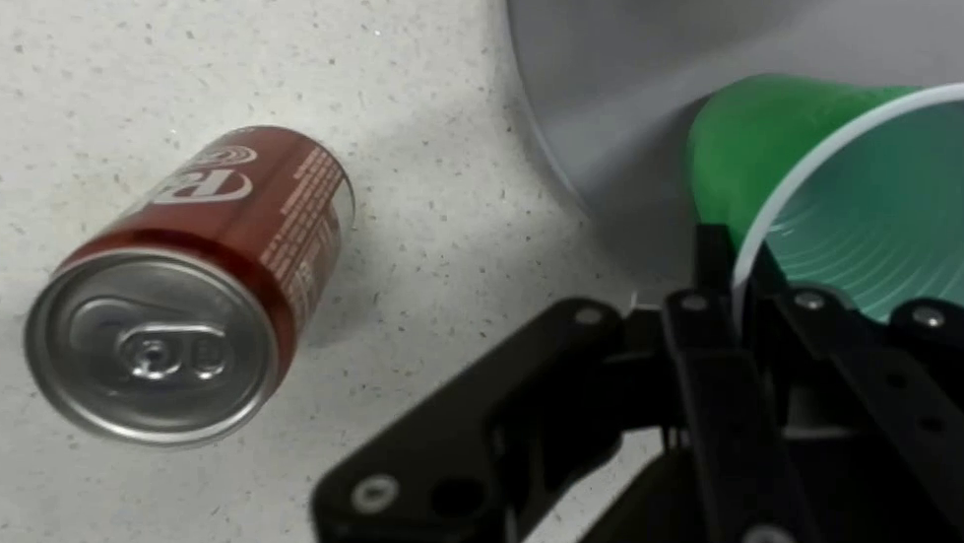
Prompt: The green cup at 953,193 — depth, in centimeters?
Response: 20 cm

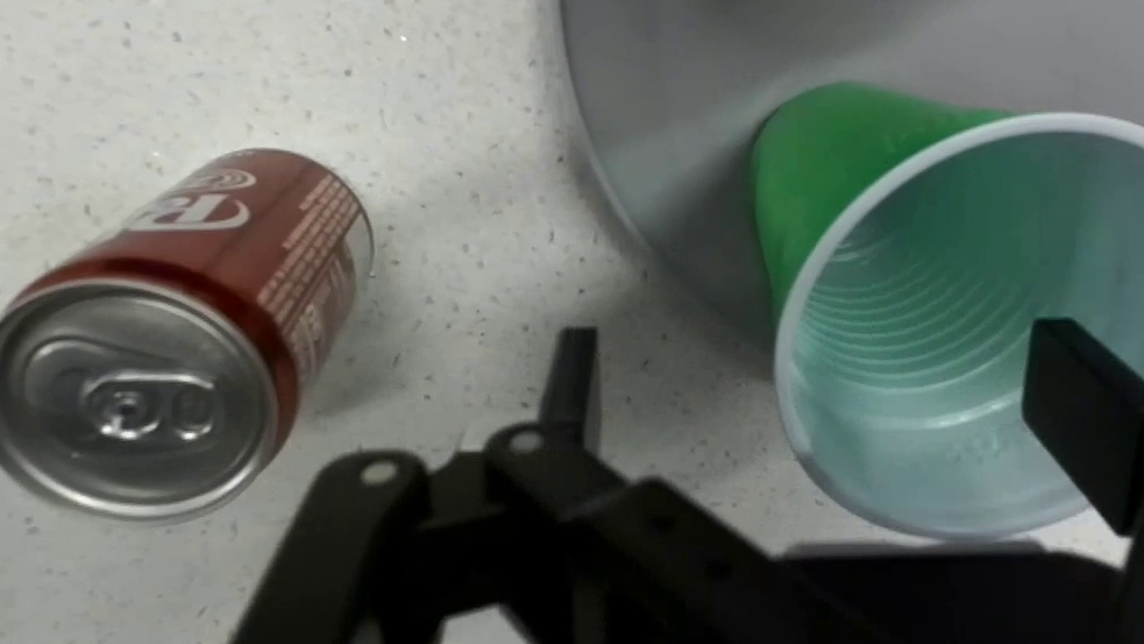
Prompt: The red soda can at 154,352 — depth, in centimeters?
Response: 16 cm

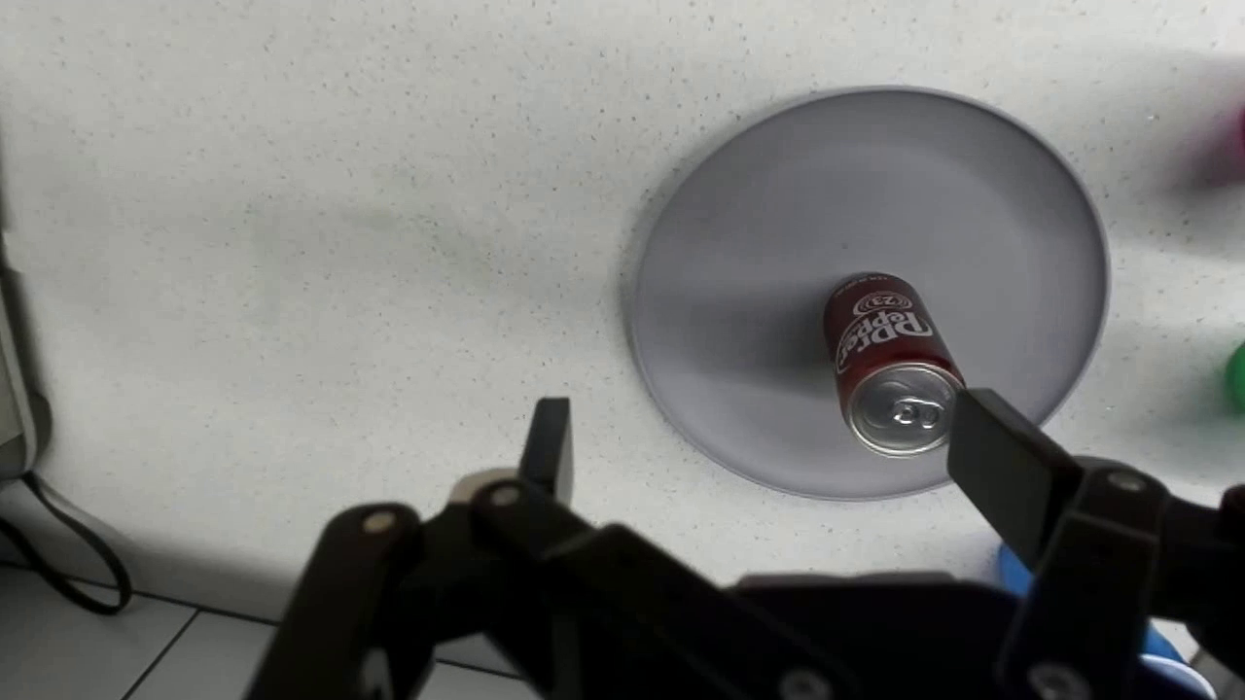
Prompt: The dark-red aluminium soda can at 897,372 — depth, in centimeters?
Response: 32 cm

